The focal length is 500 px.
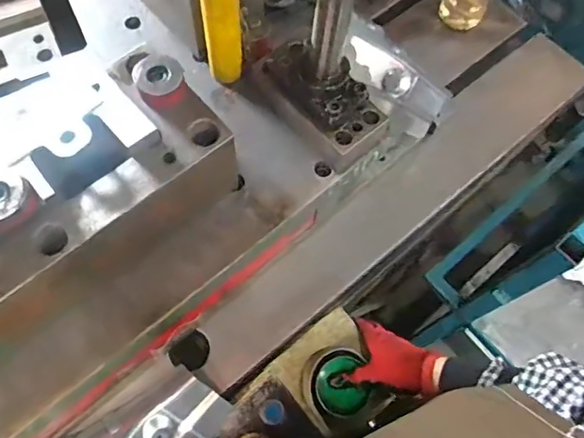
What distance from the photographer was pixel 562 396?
0.438 m

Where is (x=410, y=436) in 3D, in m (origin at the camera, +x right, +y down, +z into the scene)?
(0.078, 0.144, 0.336)

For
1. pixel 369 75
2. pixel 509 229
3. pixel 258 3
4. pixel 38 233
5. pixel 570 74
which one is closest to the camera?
pixel 38 233

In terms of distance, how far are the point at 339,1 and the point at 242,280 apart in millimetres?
335

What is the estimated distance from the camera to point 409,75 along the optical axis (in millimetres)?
663

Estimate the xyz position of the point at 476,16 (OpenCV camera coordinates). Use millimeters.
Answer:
(298, -328, 823)

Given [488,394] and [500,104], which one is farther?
[500,104]

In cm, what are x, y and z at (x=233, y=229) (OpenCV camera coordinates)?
(-6.2, 1.1, 52.8)

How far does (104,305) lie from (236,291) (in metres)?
0.175

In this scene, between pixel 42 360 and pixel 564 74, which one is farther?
pixel 564 74

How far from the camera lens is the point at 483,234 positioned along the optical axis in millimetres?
1889

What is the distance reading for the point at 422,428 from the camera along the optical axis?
33.9 centimetres

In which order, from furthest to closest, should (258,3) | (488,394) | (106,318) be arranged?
1. (258,3)
2. (106,318)
3. (488,394)

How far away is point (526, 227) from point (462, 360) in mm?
849

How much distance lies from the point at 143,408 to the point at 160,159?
0.298 meters

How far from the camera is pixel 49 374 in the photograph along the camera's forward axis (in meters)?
0.471

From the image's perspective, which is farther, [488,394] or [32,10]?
[32,10]

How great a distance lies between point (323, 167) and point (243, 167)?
0.299 ft

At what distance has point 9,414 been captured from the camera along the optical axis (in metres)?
0.457

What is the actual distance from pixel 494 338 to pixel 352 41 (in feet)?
2.339

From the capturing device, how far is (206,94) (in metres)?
0.595

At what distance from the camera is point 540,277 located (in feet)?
2.876

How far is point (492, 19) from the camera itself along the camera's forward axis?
0.812 metres
